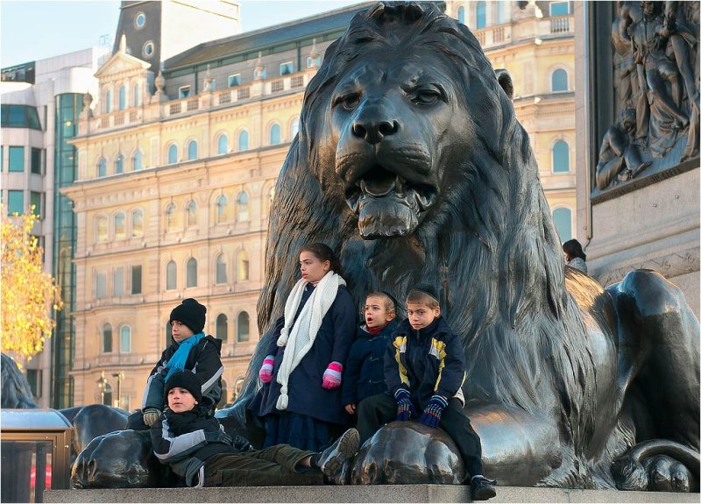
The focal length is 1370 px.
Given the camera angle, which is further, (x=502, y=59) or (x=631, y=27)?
(x=502, y=59)

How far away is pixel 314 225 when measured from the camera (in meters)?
5.32

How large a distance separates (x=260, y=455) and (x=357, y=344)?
1.82 feet

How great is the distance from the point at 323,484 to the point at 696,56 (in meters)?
8.14

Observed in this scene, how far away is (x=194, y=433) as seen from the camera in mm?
4781

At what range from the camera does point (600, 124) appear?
13.3 meters

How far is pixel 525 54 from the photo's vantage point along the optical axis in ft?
198

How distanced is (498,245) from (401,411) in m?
0.88

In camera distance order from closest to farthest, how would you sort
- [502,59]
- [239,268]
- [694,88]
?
[694,88]
[502,59]
[239,268]

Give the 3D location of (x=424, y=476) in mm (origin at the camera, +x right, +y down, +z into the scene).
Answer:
(225, 682, 4160)

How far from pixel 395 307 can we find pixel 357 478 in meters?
1.02

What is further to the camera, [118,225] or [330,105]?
[118,225]

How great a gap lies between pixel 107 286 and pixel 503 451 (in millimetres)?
74773

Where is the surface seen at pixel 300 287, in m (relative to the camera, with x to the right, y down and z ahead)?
(-0.19, 0.13, 5.10)

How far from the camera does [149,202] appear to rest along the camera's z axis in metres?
76.5

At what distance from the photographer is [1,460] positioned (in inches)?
444

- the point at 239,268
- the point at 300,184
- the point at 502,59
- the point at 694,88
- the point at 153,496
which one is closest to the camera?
the point at 153,496

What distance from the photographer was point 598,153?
43.9 ft

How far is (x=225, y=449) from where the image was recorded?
479 cm

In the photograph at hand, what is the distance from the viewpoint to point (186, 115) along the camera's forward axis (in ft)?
245

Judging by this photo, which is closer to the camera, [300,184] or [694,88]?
[300,184]

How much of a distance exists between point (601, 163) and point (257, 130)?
5949 cm

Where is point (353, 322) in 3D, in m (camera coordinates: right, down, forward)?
(0.01, 0.25, 4.98)
